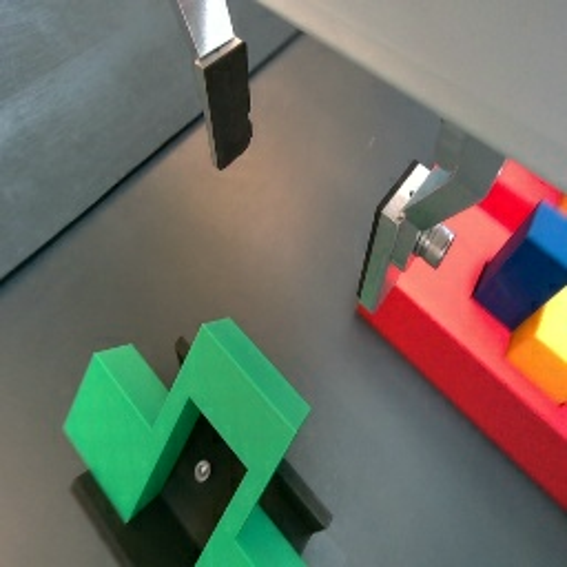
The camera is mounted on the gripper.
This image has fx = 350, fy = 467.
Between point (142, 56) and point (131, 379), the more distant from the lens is point (142, 56).
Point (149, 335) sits 269 mm from the camera.
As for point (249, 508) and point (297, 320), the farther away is point (297, 320).
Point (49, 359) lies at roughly 254 mm from the camera.
